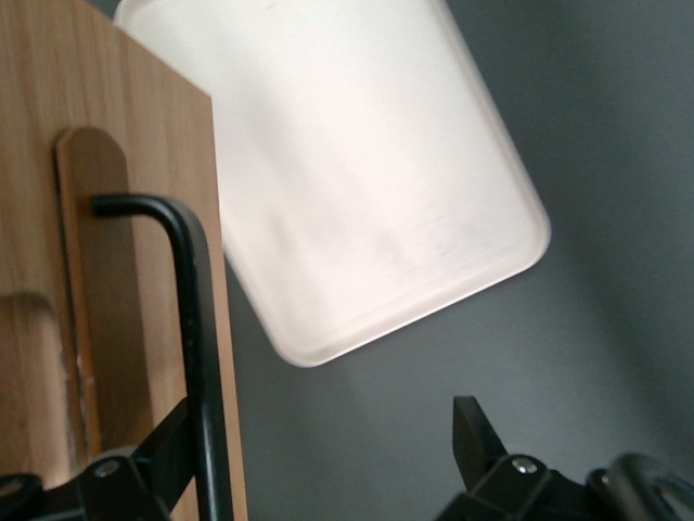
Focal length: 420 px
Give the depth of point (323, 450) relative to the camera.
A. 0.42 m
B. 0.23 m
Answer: A.
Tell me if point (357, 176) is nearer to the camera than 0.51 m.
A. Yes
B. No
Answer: A.
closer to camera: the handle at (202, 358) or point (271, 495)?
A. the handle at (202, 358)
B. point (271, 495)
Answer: A.
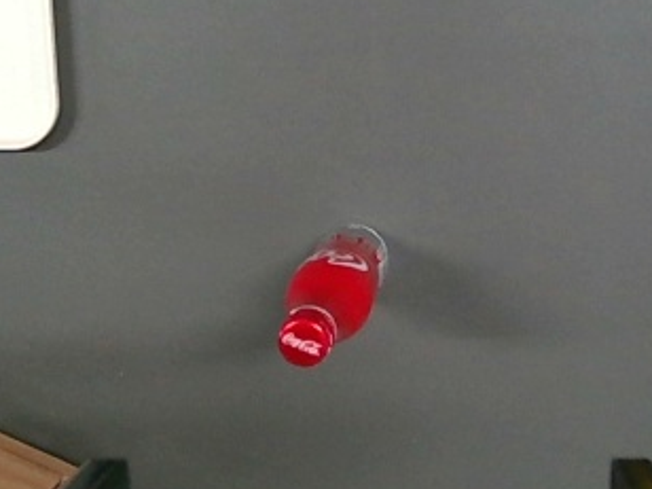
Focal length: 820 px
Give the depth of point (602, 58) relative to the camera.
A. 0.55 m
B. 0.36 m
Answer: A.
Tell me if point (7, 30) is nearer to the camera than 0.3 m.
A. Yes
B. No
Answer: B.
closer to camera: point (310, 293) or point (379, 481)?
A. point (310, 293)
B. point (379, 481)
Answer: A.
